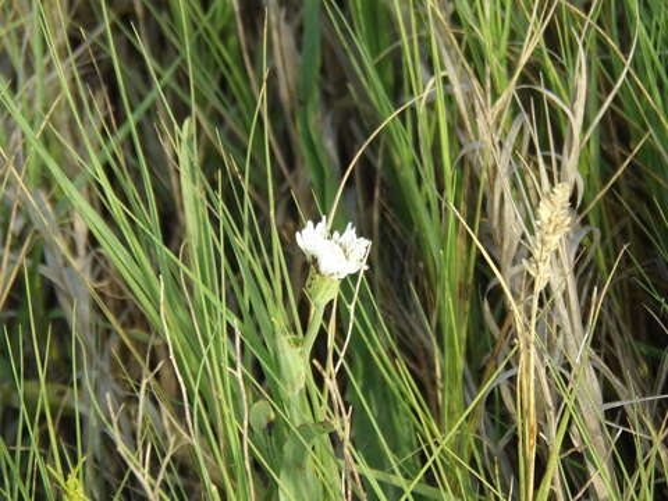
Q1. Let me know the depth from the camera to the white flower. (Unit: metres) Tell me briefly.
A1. Its depth is about 0.632 meters.

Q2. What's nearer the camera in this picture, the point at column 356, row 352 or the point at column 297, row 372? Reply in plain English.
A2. The point at column 297, row 372, by the look of it.

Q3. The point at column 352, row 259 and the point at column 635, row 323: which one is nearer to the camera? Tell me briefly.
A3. That's the point at column 352, row 259.

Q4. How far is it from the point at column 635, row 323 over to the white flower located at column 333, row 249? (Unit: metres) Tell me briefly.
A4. Roughly 0.261 meters in a straight line.

